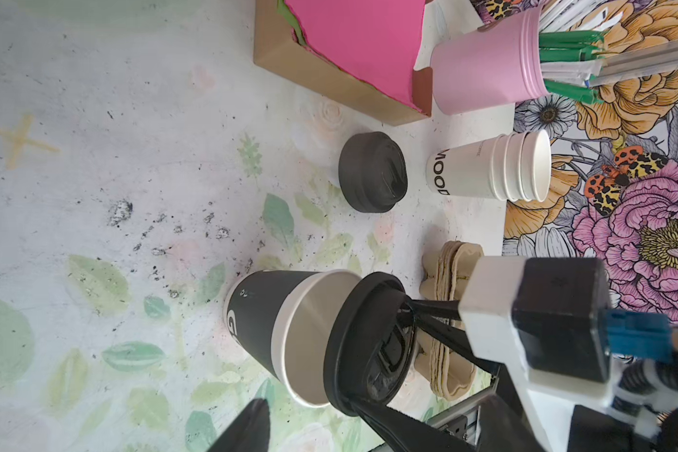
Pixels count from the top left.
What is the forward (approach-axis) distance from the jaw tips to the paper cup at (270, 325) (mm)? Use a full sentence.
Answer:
The axial distance from the jaws to the paper cup at (270, 325) is 101mm.
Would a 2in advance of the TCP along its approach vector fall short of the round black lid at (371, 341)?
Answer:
yes
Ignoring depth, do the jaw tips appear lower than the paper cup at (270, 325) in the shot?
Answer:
Yes.
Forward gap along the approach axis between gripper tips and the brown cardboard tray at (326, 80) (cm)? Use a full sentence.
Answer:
Moving straight along its axis, the tool tip reaches the level of the brown cardboard tray at (326, 80) after 28cm.
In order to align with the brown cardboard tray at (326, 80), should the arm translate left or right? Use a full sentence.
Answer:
To grasp the brown cardboard tray at (326, 80), the jaws have to slide left.
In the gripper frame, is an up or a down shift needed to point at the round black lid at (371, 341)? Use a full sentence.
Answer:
For pointing at the round black lid at (371, 341), the required vertical shift in the gripper frame is down.
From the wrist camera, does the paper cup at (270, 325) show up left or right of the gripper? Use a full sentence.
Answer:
To reach the paper cup at (270, 325), the hand has to go left.
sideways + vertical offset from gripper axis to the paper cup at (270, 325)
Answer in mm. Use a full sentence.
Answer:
Aligning the claw with the paper cup at (270, 325) in the end effector's frame takes 70mm to the left and 56mm down.
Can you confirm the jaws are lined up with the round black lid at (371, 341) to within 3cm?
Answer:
no
